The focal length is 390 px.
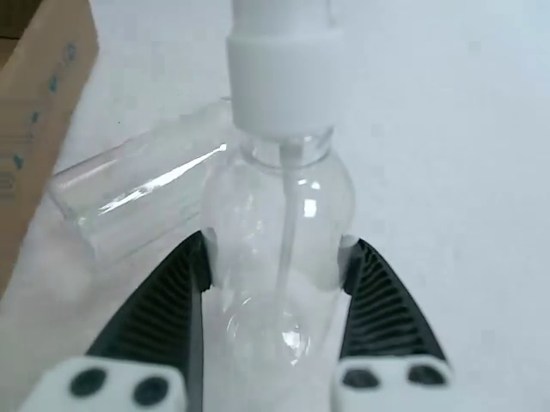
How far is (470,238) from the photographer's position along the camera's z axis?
0.213 meters

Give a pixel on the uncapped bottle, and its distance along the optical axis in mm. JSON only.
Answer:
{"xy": [129, 197], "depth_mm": 196}

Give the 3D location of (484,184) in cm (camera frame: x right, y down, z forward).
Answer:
(12.3, -1.4, 23.7)

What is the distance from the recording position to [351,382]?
75mm

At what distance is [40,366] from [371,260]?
5.16 inches

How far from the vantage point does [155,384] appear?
0.245 ft

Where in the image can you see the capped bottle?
(279, 197)

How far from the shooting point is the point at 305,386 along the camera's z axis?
16.1 centimetres

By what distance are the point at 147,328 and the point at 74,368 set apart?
18 millimetres

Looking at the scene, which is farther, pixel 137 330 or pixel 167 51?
pixel 167 51

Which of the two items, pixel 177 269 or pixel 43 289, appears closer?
pixel 177 269

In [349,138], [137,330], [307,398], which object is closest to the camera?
[137,330]

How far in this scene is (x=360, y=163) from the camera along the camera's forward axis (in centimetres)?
23.0

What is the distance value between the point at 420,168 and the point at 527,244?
71 mm

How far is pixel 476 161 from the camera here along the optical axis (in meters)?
0.246

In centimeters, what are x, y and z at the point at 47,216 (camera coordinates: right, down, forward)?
(-11.0, 0.5, 18.4)

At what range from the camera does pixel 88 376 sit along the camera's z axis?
0.073 meters

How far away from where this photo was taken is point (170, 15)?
0.926 ft

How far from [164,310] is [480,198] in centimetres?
20.1
